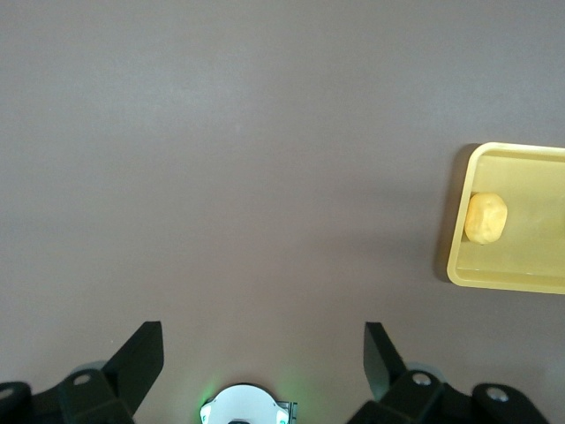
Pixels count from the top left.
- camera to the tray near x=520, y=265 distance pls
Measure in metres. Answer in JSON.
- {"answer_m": 0.633}
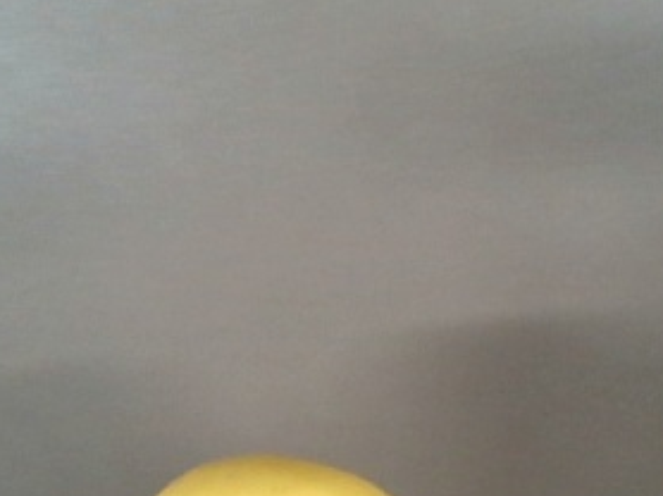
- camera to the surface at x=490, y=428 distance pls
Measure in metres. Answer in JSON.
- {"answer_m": 0.251}
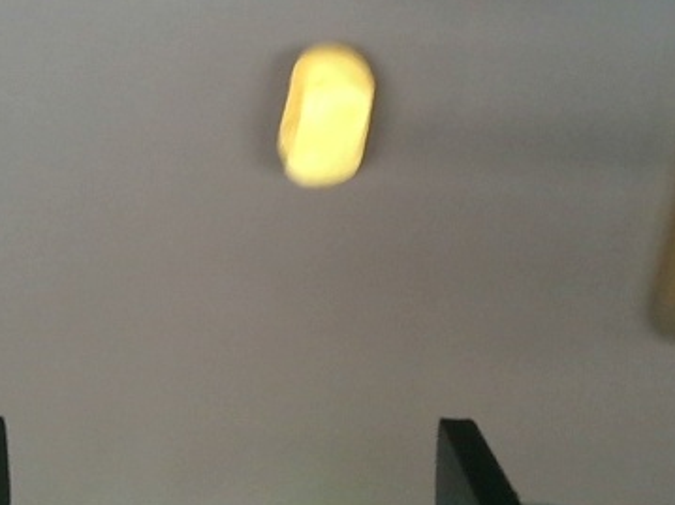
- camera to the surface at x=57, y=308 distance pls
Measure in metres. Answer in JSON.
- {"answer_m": 0.564}
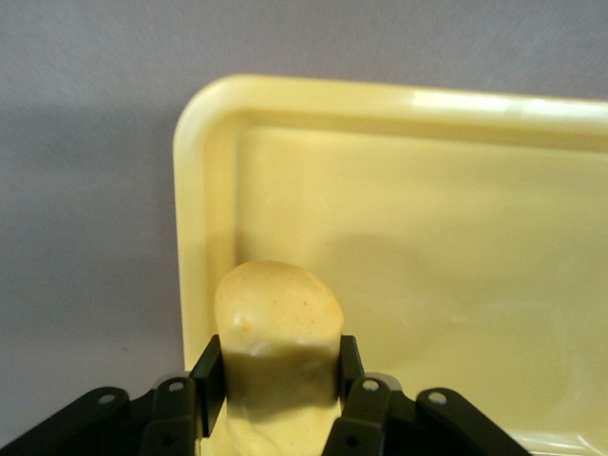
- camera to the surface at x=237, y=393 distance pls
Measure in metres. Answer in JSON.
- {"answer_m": 0.145}
